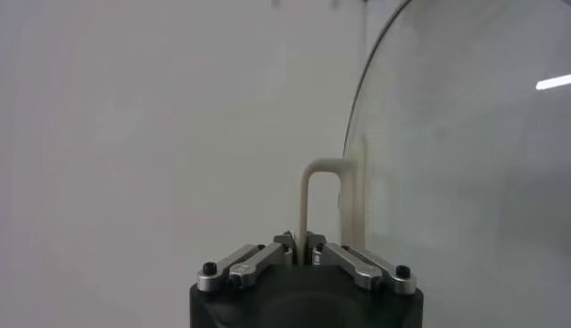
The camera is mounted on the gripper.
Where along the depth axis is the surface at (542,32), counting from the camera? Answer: 214 millimetres
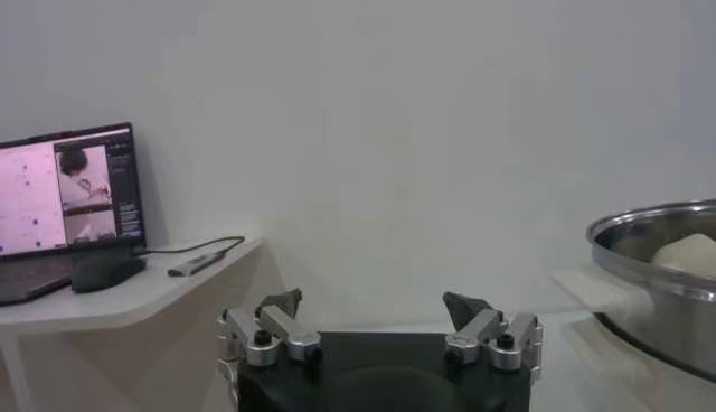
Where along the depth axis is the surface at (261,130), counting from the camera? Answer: 703 millimetres
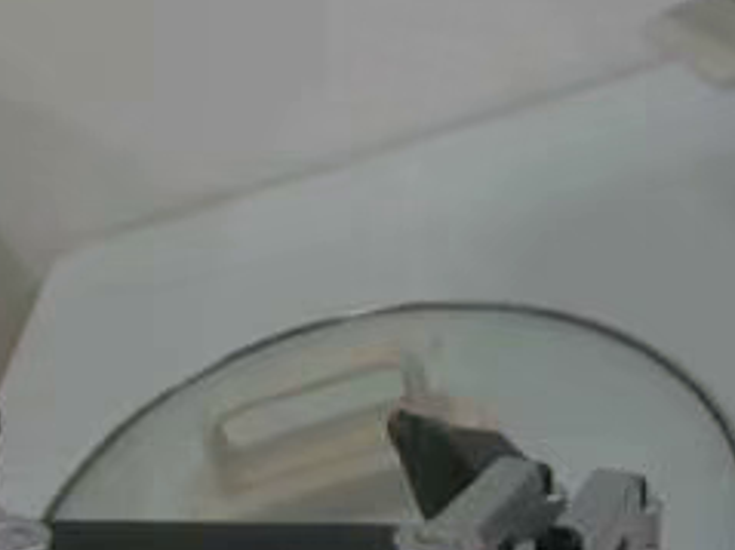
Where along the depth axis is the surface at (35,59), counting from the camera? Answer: 690 millimetres
